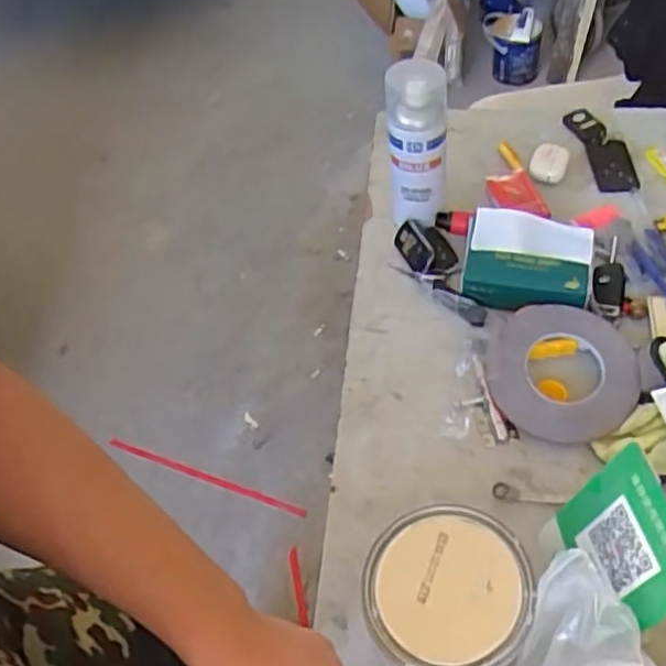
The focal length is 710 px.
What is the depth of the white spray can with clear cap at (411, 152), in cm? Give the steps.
Opposite edges: (415, 57), (415, 221)
True span ≈ 18.3 cm
Apparent span = 221 − 57 = 164 px
Depth = focal length × true span ÷ apparent span = 710 × 18.3 ÷ 164 = 79.2 cm
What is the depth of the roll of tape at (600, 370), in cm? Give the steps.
Opposite edges: (484, 372), (640, 372)
True span ≈ 15.8 cm
Apparent span = 640 − 484 = 156 px
Depth = focal length × true span ÷ apparent span = 710 × 15.8 ÷ 156 = 71.9 cm
